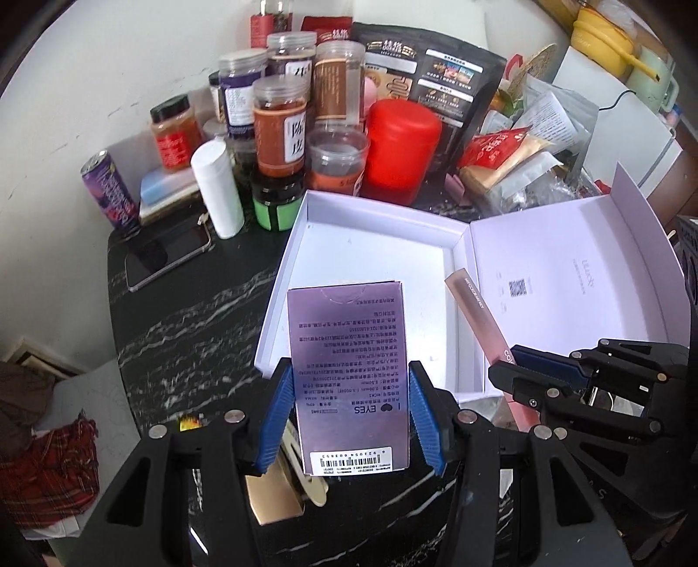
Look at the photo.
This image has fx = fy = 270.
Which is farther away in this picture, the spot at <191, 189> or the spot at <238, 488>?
spot at <191, 189>
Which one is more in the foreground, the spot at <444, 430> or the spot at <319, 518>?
spot at <444, 430>
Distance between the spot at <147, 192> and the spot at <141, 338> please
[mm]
212
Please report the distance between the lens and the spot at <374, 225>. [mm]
353
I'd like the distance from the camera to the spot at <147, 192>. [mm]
292
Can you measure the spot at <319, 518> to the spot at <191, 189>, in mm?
467
